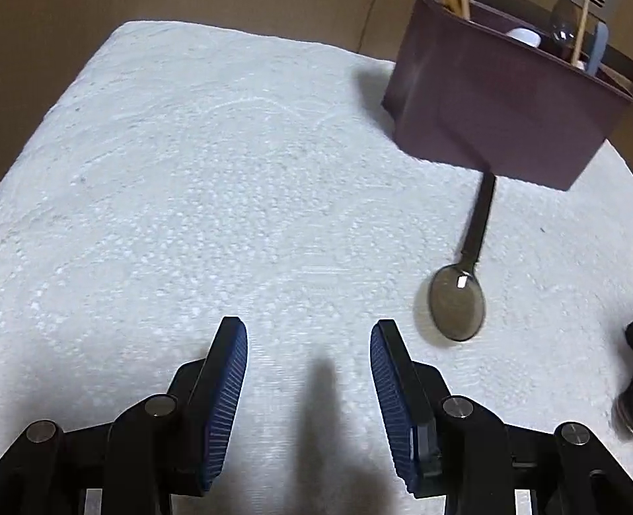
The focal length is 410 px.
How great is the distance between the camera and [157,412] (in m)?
0.08

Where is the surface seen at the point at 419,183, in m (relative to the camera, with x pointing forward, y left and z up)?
(0.253, -0.066, 0.047)

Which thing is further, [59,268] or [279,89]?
[279,89]

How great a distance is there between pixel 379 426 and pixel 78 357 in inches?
4.68

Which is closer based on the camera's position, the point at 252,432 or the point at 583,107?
the point at 252,432

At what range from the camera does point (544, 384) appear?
0.577 ft

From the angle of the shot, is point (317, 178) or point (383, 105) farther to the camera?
point (383, 105)

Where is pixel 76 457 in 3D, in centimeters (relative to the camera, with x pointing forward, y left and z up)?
(6.8, 5.0, -4.4)

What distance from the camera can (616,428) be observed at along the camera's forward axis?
0.540ft

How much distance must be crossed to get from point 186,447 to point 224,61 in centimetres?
29.9

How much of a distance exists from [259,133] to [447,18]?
137mm

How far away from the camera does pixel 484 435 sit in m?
0.07

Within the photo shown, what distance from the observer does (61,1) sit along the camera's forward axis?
0.931 ft

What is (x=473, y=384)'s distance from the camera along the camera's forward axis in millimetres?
169

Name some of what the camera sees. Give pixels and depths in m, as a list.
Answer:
- white worktop (173, 205): 0.192 m
- dark spoon (464, 278): 0.196 m

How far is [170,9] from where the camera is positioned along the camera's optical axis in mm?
318

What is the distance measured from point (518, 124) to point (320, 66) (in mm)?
177

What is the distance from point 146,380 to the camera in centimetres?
13.7
